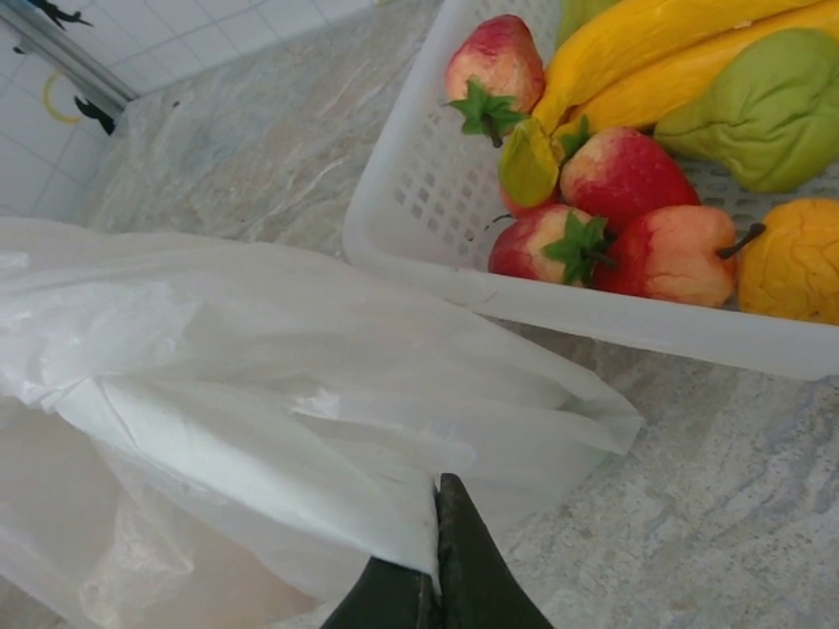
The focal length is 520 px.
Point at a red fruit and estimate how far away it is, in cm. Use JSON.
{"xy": [622, 176], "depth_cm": 25.7}
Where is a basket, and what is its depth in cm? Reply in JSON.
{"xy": [421, 229], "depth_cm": 27.9}
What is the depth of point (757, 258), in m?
0.20
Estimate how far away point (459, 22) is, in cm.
28.8
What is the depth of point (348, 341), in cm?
15.0
